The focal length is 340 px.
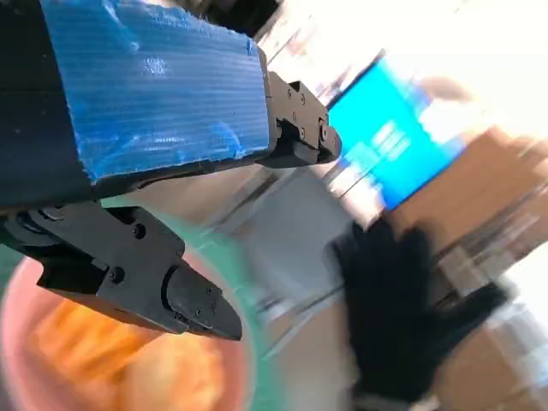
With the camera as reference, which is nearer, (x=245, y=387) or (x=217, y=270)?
(x=245, y=387)

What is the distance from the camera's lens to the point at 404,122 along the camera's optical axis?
4.079 ft

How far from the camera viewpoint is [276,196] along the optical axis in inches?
41.62

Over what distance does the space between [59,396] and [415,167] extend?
1.36 metres

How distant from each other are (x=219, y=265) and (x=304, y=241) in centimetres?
59.0

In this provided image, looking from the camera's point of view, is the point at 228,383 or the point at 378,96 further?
the point at 378,96

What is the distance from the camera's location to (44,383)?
188 millimetres

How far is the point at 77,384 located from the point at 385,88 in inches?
48.31

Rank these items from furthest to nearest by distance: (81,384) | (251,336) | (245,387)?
1. (251,336)
2. (245,387)
3. (81,384)

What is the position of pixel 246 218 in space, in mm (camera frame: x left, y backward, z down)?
(89, -1118, 37)

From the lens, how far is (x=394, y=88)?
1188 mm

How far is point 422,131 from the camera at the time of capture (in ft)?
4.16

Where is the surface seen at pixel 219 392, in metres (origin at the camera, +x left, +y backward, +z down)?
(0.046, -0.289, 0.160)

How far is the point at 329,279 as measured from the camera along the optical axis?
1.15 metres

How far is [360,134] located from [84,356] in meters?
1.18

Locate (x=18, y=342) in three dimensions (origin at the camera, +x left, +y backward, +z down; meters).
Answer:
(0.138, -0.180, 0.073)

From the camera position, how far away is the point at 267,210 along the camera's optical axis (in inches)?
42.88

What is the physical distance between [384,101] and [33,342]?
123.3cm

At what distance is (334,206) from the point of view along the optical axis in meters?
1.03

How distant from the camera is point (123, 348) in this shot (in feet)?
0.82

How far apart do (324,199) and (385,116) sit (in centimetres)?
45.3

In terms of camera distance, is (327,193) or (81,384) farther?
(327,193)

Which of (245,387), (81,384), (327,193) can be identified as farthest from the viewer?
(327,193)
